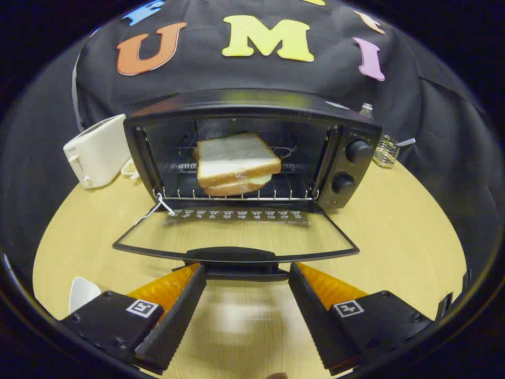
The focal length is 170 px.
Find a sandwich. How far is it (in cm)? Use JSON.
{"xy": [238, 163], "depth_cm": 21.4}
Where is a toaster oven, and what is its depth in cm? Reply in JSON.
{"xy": [323, 138], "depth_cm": 20.3}
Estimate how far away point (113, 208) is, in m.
0.282
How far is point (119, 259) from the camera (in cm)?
19.0
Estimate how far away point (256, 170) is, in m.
0.208
